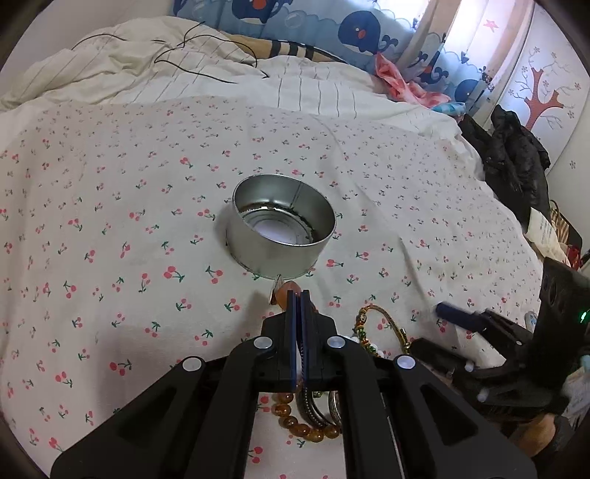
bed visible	YES
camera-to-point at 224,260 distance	20.0 cm
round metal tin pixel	280,224
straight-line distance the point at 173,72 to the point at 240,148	44.7 cm
